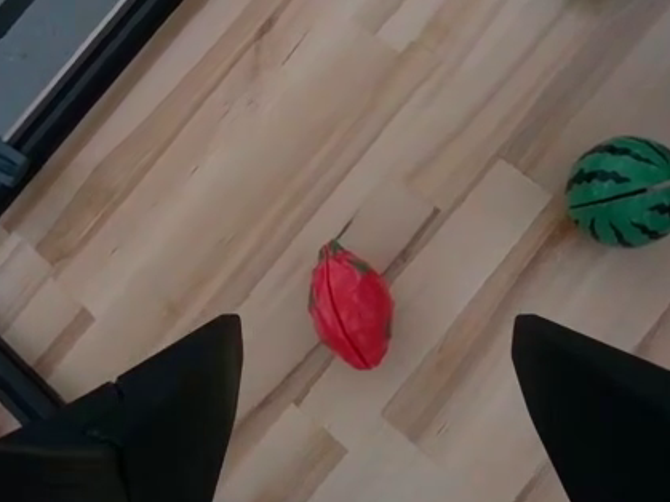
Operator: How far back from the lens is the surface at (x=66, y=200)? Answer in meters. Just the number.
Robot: 0.365
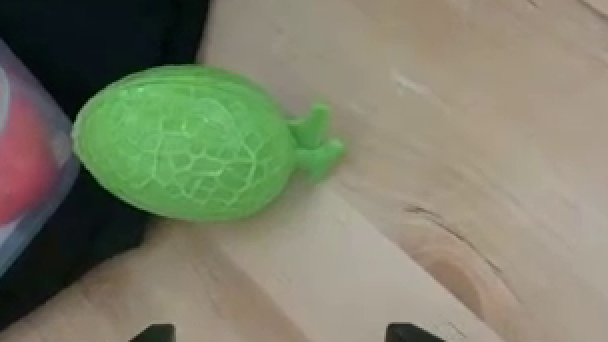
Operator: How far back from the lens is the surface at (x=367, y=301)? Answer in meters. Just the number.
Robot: 0.208
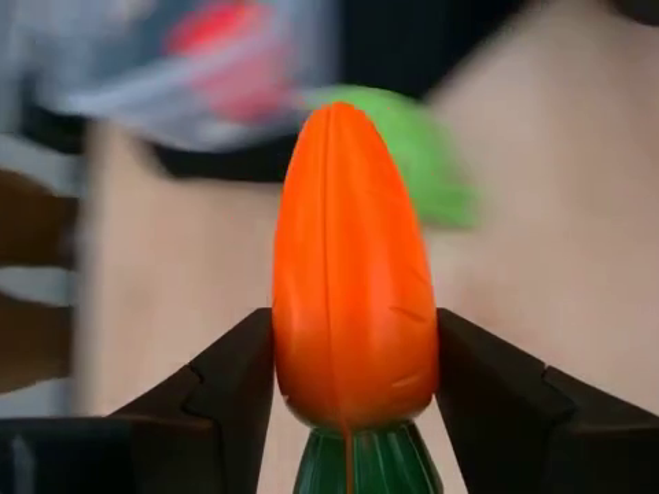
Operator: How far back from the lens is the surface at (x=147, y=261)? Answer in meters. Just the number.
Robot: 0.278
